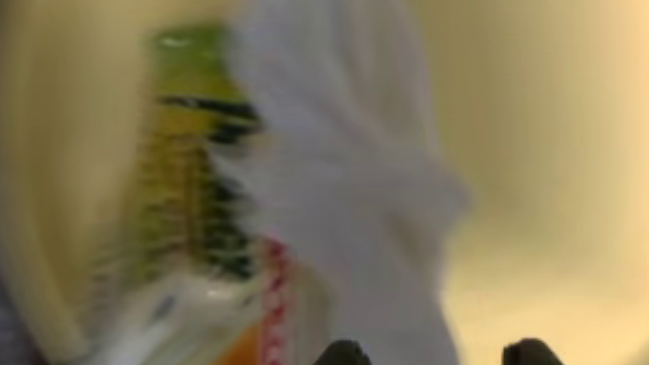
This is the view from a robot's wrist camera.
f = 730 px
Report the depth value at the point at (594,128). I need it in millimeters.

173 millimeters

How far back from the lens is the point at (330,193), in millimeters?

149 millimeters

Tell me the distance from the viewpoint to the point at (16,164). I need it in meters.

0.155 meters

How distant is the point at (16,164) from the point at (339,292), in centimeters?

6.9 centimeters

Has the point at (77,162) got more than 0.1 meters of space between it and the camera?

yep

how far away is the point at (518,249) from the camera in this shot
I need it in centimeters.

17.3 centimeters

